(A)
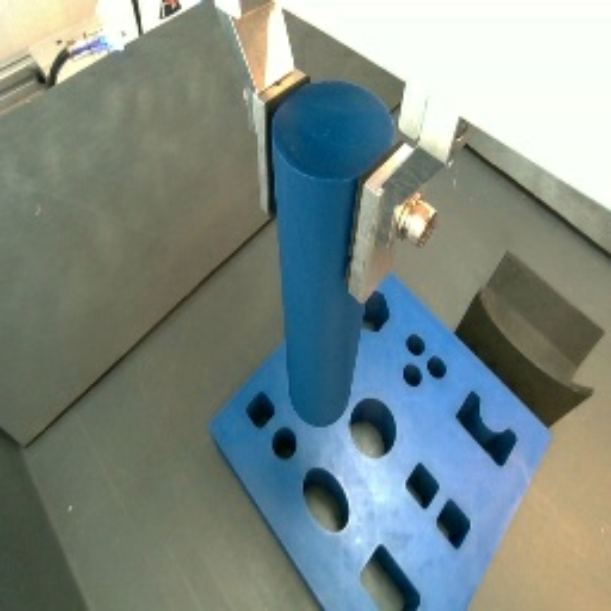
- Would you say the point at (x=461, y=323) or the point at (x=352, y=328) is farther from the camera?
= point at (x=461, y=323)
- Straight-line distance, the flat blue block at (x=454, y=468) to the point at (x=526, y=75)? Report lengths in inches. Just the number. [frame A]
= 12.4
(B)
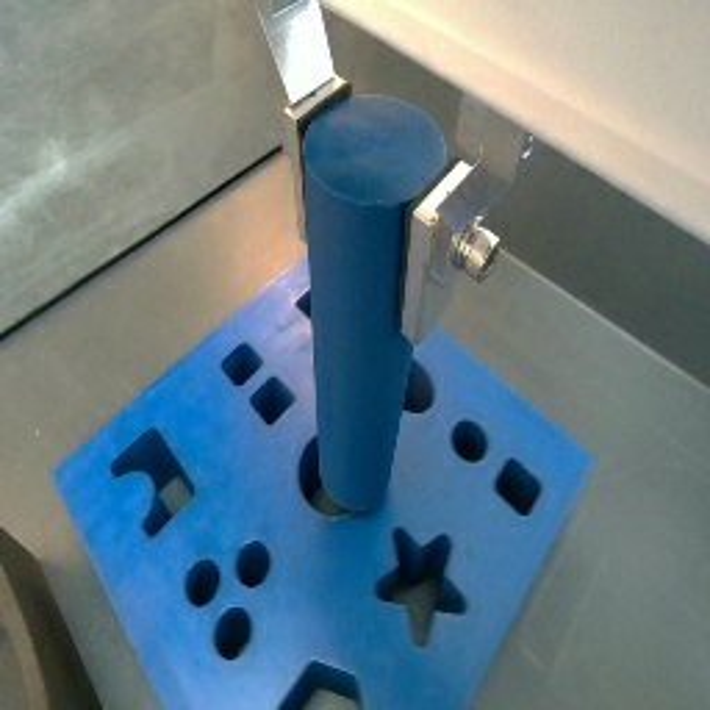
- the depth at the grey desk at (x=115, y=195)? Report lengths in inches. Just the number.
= 16.4
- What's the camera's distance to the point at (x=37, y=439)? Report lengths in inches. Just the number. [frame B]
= 12.6
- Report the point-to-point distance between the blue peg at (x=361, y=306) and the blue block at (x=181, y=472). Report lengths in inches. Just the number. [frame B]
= 7.7
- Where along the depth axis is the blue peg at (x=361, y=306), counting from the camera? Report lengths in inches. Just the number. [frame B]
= 4.9
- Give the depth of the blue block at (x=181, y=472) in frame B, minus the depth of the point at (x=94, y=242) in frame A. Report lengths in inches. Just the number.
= -4.7
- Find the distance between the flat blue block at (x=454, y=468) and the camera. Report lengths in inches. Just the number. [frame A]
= 13.0
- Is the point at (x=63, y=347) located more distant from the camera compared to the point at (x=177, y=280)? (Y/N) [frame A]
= N
